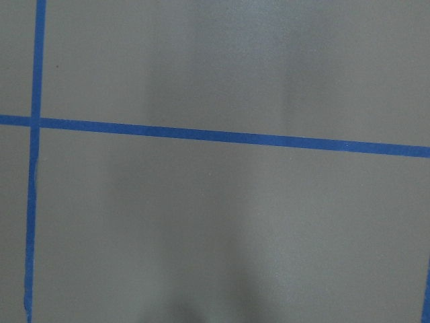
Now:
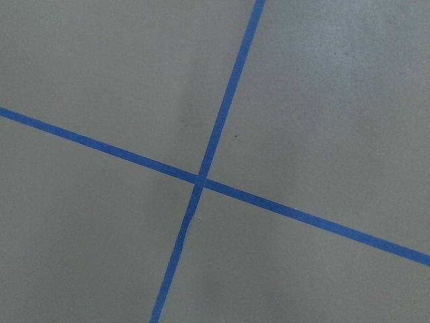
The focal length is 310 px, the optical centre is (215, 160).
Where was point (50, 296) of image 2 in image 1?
out of view
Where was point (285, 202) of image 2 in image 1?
[122, 121]
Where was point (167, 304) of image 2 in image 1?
[37, 253]
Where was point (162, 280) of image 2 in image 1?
[26, 231]
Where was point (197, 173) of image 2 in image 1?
[29, 115]
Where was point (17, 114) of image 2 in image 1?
out of view
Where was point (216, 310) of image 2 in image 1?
[84, 246]
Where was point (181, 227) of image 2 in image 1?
[29, 174]
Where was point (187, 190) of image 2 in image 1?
[24, 134]
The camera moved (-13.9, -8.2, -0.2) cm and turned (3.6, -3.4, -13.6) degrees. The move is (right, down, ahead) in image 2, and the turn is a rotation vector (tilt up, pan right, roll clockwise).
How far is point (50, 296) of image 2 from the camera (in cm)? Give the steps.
Same point in image 1: out of view, so can't triangulate
Depth by eye ≈ 35.7 cm
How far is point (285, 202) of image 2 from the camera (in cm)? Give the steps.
Same point in image 1: (122, 121)
Lens distortion: small
With the camera's turn undone = (122, 121) rotated by (-3.6, 3.4, 13.6) degrees = (151, 123)
Disparity in x = 151 − 285 = -134 px
Pixels from centre = 151 − 215 = -64 px
Depth = (focal length × move right − pixels from centre × move ahead) / disparity = (310 × (-13.9) − (-64) × (-0.2)) / (-134) = (-4309 − 12.8) / (-134) = -4321.8 / (-134) = 32.3 cm
